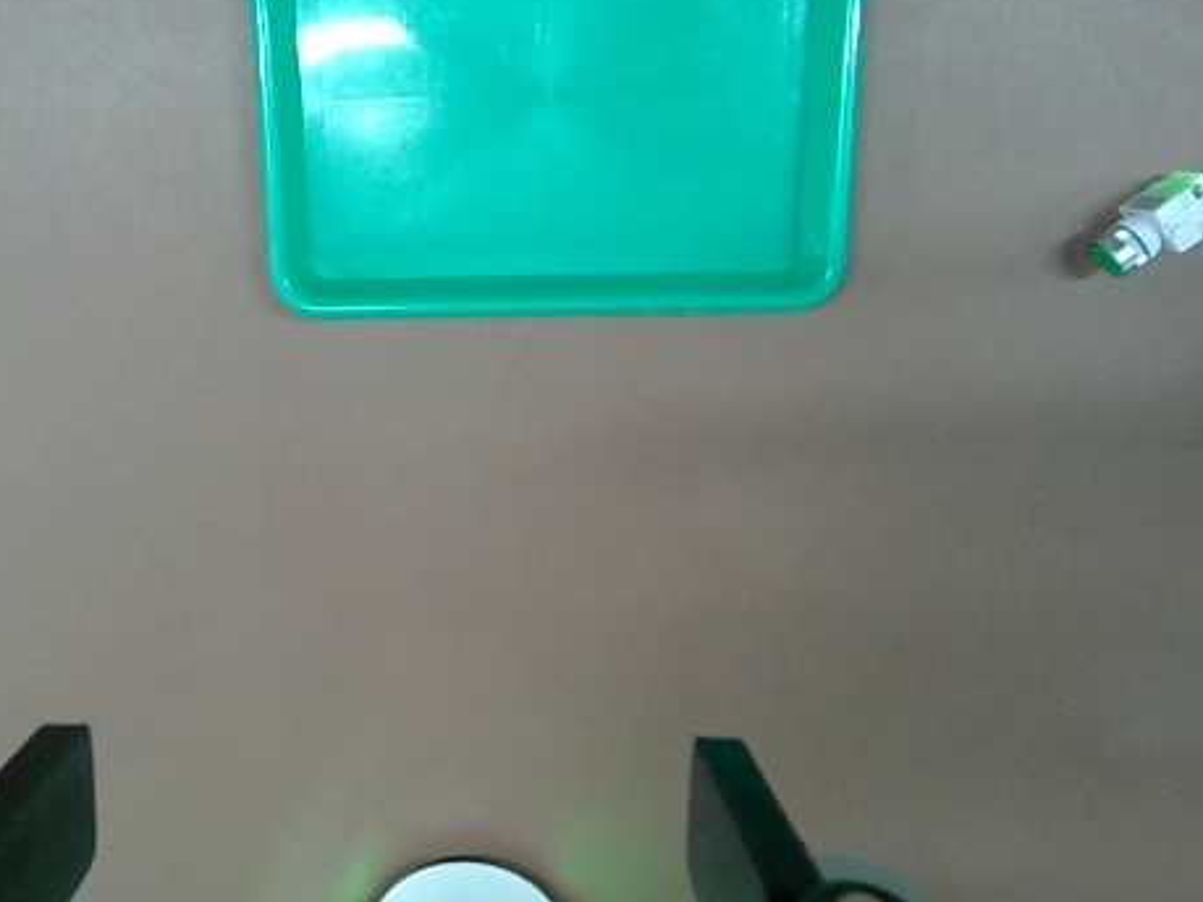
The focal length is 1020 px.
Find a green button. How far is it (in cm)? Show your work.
Location: (1154, 224)
Edges: (1135, 192), (1176, 254)
Apparent size = sqrt((1176 - 1135)^2 + (254 - 192)^2) = 74 px
Real size ≈ 4.1 cm
Distance from the camera = focal length * real size / apparent size = 1020 * 4.1 / 74 = 56.5 cm
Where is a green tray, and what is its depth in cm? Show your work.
Location: (554, 77)
Edges: (259, 90), (857, 72)
Apparent size = sqrt((857 - 259)^2 + (90 - 72)^2) = 598 px
Real size ≈ 33.7 cm
Distance from the camera = focal length * real size / apparent size = 1020 * 33.7 / 598 = 57.5 cm
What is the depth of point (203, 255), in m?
0.628
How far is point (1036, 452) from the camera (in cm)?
63.4
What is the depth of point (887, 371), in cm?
62.5
